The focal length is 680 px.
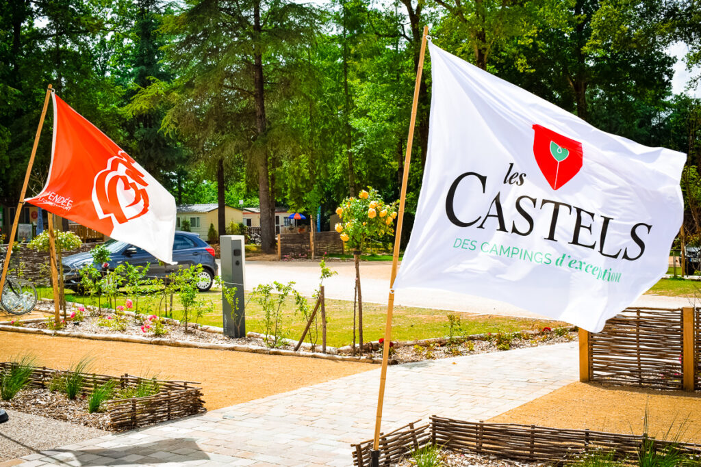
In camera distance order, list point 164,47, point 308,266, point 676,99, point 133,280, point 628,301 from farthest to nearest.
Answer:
point 676,99 → point 164,47 → point 308,266 → point 133,280 → point 628,301

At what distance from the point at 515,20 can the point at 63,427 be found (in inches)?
1143

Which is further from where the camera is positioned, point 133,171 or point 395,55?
point 395,55

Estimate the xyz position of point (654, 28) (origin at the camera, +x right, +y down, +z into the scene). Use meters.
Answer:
(14.53, -9.83, 32.41)

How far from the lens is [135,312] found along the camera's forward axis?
44.6ft

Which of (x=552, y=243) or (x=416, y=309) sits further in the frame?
(x=416, y=309)

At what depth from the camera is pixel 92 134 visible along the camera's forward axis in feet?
26.3

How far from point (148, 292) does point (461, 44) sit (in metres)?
27.2

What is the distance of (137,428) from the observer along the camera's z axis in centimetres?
623

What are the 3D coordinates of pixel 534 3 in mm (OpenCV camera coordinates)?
(8805, -10978, 32312)

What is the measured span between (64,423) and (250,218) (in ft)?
225

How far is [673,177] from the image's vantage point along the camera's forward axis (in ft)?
14.9

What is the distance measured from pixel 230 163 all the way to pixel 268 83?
495 centimetres

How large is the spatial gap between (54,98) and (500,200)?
19.5ft

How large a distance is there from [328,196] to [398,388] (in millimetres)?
54112

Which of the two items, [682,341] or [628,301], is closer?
[628,301]

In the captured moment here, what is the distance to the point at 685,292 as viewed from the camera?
18875 mm

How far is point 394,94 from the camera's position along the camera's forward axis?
40.3 m

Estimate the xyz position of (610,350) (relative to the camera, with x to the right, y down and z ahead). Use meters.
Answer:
(3.14, 1.41, 8.17)

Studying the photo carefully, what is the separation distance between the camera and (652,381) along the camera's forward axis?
26.0 feet

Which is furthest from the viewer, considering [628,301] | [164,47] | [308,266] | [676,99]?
[676,99]

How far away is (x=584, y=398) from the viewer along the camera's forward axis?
7359 millimetres

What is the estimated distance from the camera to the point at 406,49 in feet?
134
